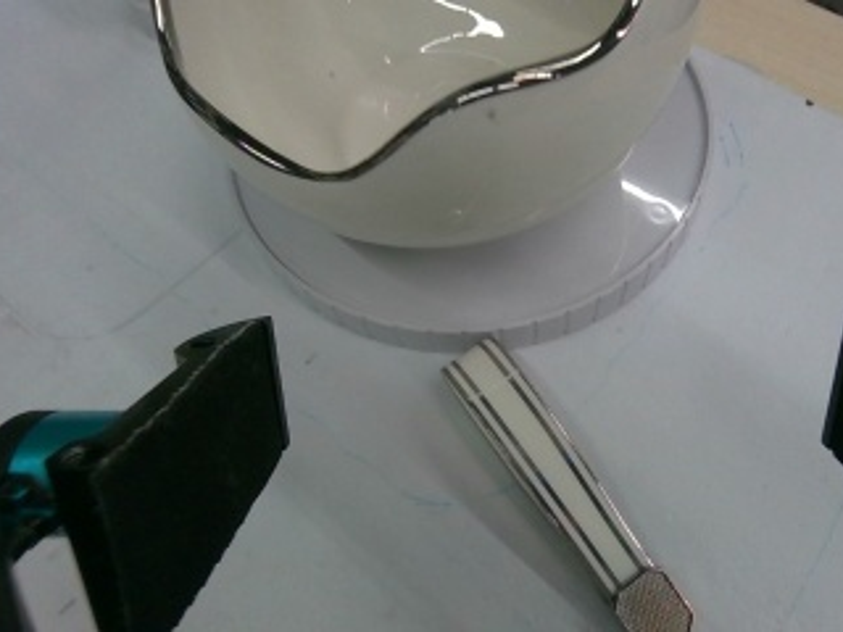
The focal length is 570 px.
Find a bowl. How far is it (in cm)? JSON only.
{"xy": [428, 119], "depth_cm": 10.3}
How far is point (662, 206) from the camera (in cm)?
18.2
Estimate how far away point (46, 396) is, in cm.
17.5
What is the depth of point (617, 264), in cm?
17.4
